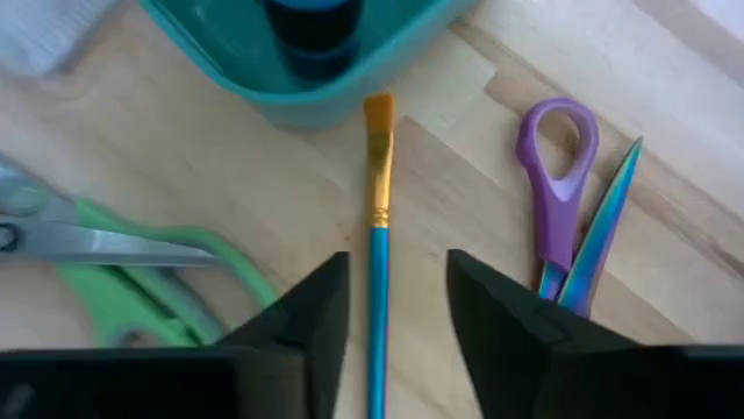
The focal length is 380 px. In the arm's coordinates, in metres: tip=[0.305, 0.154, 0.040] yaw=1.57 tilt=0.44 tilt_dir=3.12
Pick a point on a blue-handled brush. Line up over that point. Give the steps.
Blue-handled brush: pixel (378, 249)
Going straight down, the gripper lands at: (393, 259)
Error right in the picture ~ -0.006 m
Error up in the picture ~ 0.004 m
Picture right, in the arm's axes = (cos(yaw), sin(yaw)) = (cos(1.57), sin(1.57)) = (0.001, 1.000)
Picture up, in the arm's axes = (-sin(yaw), cos(yaw)) = (-1.000, 0.001)
Move = error right * picture right + error up * picture up = -0.006 * (0.001, 1.000) + 0.004 * (-1.000, 0.001) = (-0.004, -0.006) m
Goal = tip + move = (0.305, 0.154) + (-0.004, -0.006) = (0.301, 0.148) m
Distance to move = sqrt((-0.004)**2 + (-0.006)**2) = 0.007 m
Lined up before the move (within 0.02 m)? 0.007 < 0.02, so yes
